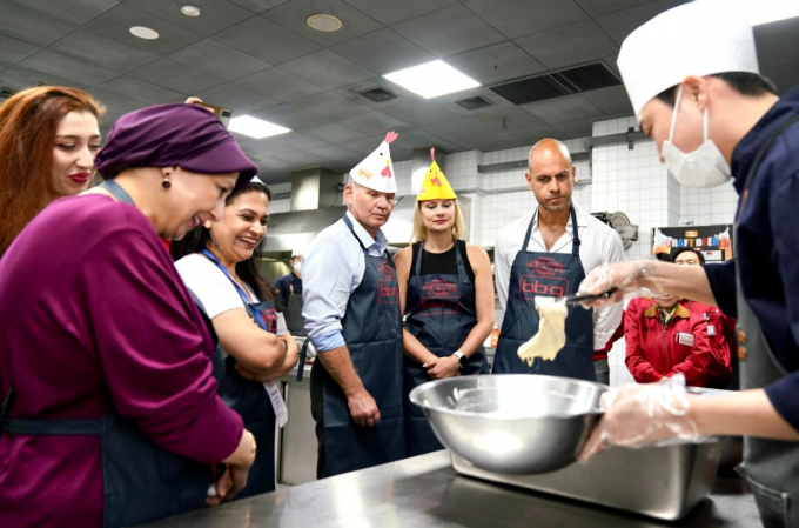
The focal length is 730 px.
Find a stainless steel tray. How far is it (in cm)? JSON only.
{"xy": [626, 479], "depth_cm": 135.4}
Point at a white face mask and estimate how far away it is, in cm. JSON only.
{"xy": [696, 160], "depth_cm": 135.9}
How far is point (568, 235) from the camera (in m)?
2.775
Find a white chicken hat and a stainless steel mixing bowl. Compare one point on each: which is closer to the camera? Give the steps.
White chicken hat: at (377, 168), depth: about 285.8 cm
Stainless steel mixing bowl: at (511, 419), depth: about 123.6 cm
Compare the depths: 123.6 < 285.8
Closer: stainless steel mixing bowl
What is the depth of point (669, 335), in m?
3.942
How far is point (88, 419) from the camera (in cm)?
129.3
